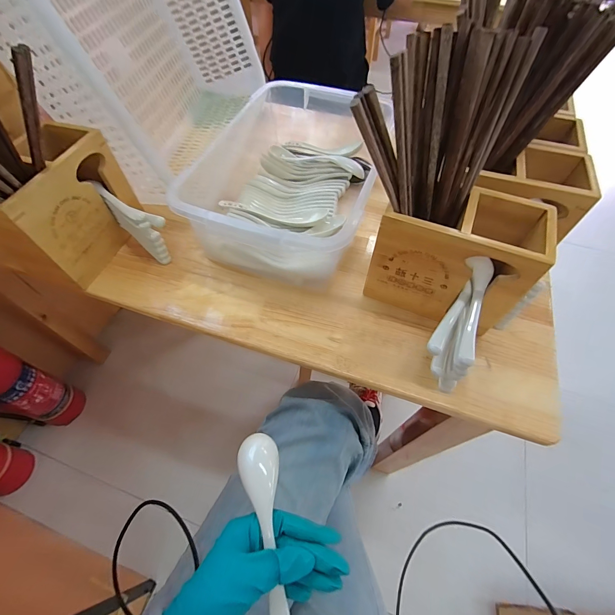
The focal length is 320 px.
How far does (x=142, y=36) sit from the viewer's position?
23.38 inches

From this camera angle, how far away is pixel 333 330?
0.42 metres

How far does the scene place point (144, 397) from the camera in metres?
1.16

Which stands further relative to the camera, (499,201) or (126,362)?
(126,362)

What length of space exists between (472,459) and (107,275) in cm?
112.2

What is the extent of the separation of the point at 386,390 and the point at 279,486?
18.3cm

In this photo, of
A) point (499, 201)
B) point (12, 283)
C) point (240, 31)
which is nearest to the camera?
point (499, 201)

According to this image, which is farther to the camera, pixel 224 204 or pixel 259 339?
pixel 224 204

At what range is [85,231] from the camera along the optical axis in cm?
42.9

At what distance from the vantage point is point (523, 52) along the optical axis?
0.903ft

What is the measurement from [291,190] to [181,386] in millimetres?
942

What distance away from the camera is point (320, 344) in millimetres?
412

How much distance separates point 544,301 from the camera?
45.1 centimetres

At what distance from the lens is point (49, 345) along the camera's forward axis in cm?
99.6

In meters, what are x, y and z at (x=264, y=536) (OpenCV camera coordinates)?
(-0.039, 0.207, 0.287)

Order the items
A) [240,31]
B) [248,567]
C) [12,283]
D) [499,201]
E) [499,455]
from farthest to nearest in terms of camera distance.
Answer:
[499,455], [12,283], [240,31], [499,201], [248,567]

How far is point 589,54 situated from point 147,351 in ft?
4.26

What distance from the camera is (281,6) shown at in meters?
1.11

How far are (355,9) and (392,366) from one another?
1.34 meters

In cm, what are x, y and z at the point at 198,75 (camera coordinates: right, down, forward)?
(-24.8, -52.9, 72.3)

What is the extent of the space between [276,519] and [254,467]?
0.05 m

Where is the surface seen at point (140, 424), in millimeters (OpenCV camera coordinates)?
(-599, 421, 1137)

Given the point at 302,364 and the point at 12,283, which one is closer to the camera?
the point at 302,364
